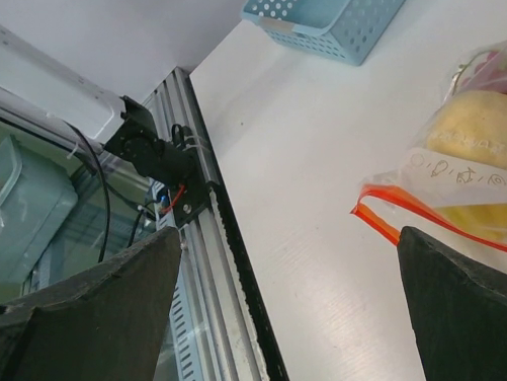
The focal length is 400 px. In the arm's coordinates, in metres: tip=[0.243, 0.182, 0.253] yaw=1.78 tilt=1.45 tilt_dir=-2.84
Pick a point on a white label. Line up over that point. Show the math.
White label: pixel (442, 179)
Going straight down, the gripper lands at: (472, 329)
Error right in the picture ≈ 0.028 m (as if seen from straight overhead; perspective puts the point's pixel left of the landing spot)
Error up in the picture ≈ 0.078 m
Picture right, in the arm's axes = (cos(yaw), sin(yaw)) = (cos(1.78), sin(1.78)) = (-0.208, 0.978)
Picture up, in the arm's axes = (-sin(yaw), cos(yaw)) = (-0.978, -0.208)
Move = error right × picture right + error up × picture up = 0.028 × (-0.208, 0.978) + 0.078 × (-0.978, -0.208) = (-0.082, 0.011) m
Goal = tip + move = (0.243, 0.182) + (-0.082, 0.011) = (0.161, 0.193) m
Distance to move = √((-0.082)² + 0.011²) = 0.083 m
Lined up to begin with (within 0.02 m)? 0.083 ≥ 0.02, so no
